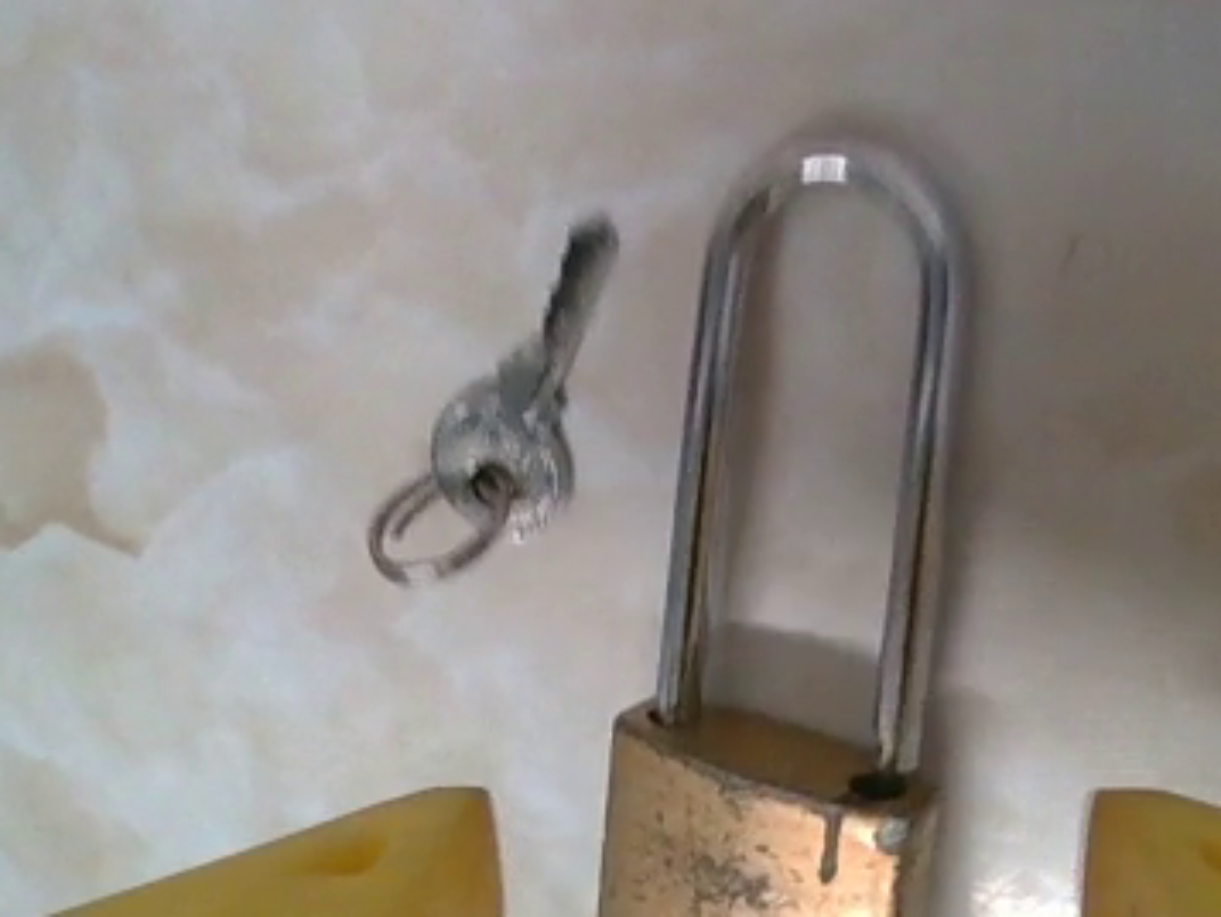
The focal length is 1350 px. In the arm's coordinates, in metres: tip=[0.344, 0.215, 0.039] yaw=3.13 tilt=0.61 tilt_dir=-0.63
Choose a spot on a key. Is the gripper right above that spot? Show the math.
Key: at (521, 412)
Spot straight below the gripper: (939, 730)
Gap right in the image ≈ -0.045 m
Gap up in the image ≈ 0.024 m
Image right, in the arm's axes = (cos(yaw), sin(yaw)) = (cos(3.13), sin(3.13)) = (-1.000, 0.012)
Image up, in the arm's axes = (-sin(yaw), cos(yaw)) = (-0.012, -1.000)
Move = gap right × image right + gap up × image up = -0.045 × (-1.000, 0.012) + 0.024 × (-0.012, -1.000) = (0.045, -0.025) m
Target = tip + move = (0.344, 0.215) + (0.045, -0.025) = (0.389, 0.190) m
Distance to move = √(0.045² + (-0.025)²) = 0.051 m
Lined up (within 0.02 m)? 0.051 ≥ 0.02, so no
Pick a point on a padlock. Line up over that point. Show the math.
Padlock: at (760, 891)
Spot straight below the gripper: (939, 730)
Gap right in the image ≈ -0.011 m
Gap up in the image ≈ -0.012 m
Image right, in the arm's axes = (cos(yaw), sin(yaw)) = (cos(3.13), sin(3.13)) = (-1.000, 0.012)
Image up, in the arm's axes = (-sin(yaw), cos(yaw)) = (-0.012, -1.000)
Move = gap right × image right + gap up × image up = -0.011 × (-1.000, 0.012) + (-0.012) × (-0.012, -1.000) = (0.011, 0.012) m
Target = tip + move = (0.344, 0.215) + (0.011, 0.012) = (0.355, 0.227) m
Distance to move = √(0.011² + 0.012²) = 0.016 m
Lined up before the move (within 0.02 m)? 0.016 < 0.02, so yes
